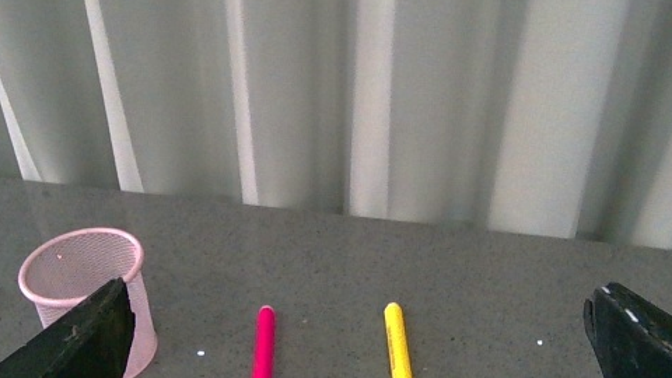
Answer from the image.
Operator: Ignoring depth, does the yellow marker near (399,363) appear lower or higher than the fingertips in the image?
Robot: lower
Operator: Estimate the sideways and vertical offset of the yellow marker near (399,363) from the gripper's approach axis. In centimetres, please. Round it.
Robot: 7cm to the right / 29cm down
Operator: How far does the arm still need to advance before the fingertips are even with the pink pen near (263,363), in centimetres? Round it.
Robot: about 24cm
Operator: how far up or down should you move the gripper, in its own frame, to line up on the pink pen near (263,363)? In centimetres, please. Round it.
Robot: 29cm down
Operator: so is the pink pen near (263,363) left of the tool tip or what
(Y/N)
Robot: Y
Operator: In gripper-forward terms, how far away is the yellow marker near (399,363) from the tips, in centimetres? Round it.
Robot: about 24cm
